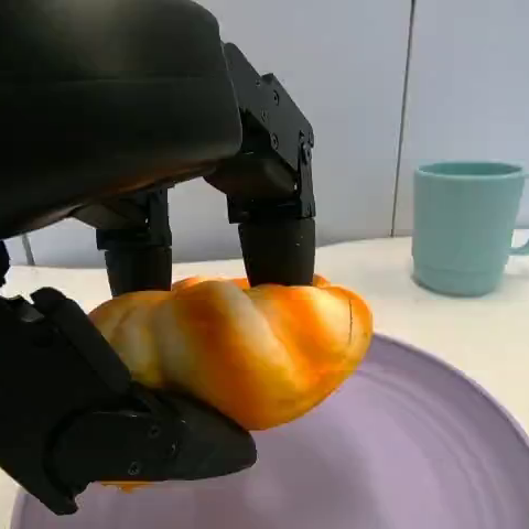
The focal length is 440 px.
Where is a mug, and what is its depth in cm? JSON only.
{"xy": [466, 201], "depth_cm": 29.5}
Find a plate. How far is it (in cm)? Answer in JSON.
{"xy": [410, 446], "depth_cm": 18.1}
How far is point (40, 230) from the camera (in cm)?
44.2
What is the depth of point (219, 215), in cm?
43.9
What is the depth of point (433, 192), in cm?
30.6
